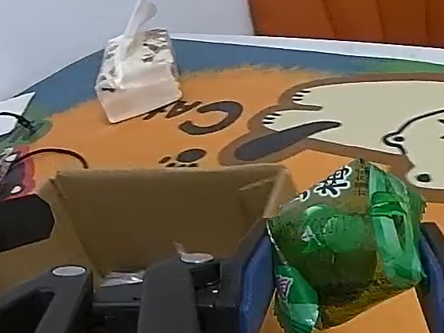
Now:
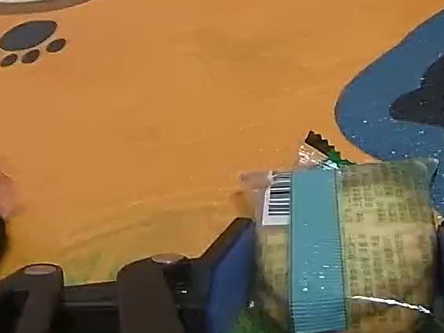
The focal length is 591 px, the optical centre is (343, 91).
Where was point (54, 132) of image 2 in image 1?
out of view
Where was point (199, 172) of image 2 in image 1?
out of view
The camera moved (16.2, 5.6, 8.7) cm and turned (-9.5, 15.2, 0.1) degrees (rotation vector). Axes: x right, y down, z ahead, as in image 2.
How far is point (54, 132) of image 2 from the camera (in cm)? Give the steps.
Match in image 1: out of view, so can't triangulate
Estimated depth ≈ 22.5 cm
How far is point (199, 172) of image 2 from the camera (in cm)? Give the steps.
Match in image 1: out of view, so can't triangulate
Estimated depth ≈ 20.2 cm
